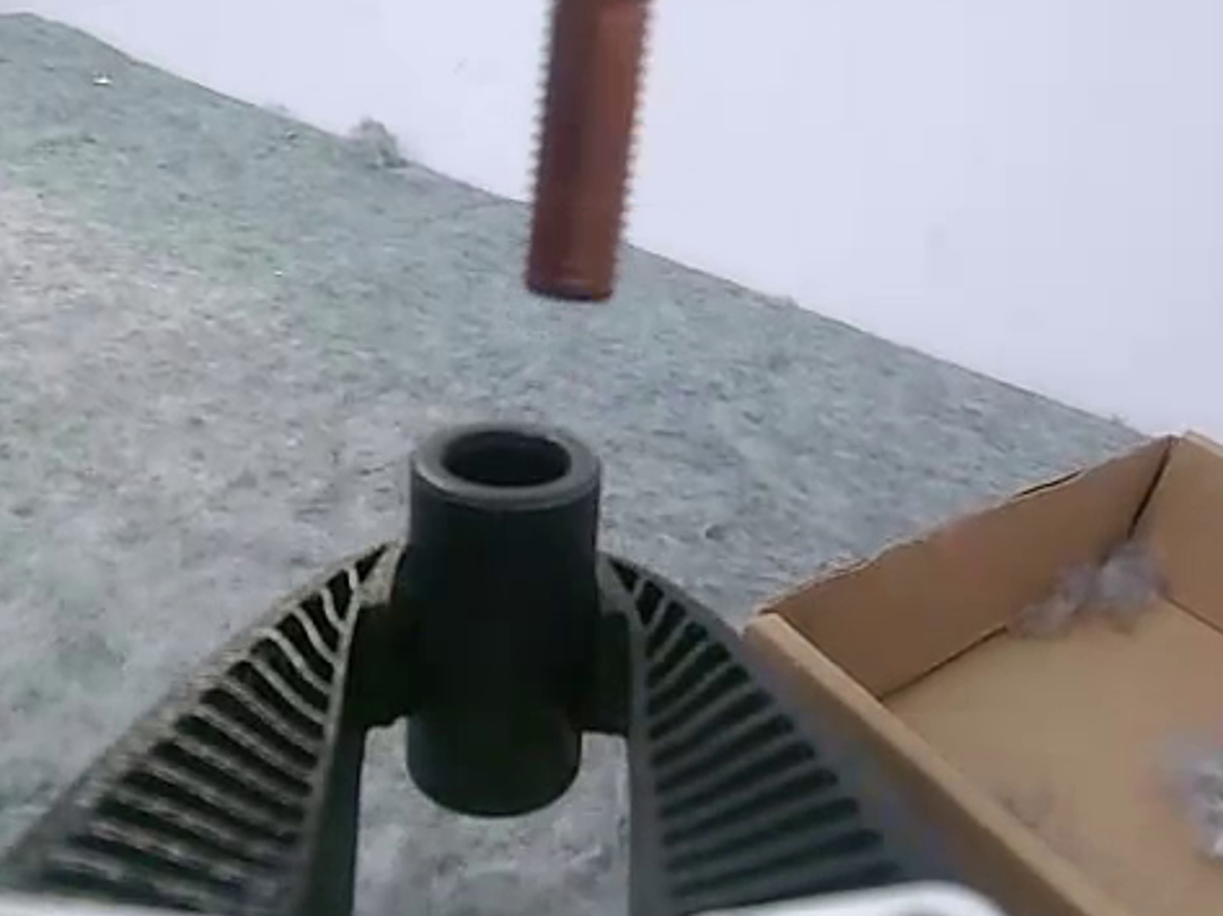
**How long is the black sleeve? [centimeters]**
4.0

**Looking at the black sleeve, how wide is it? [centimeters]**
1.9

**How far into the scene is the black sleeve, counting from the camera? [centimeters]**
11.2

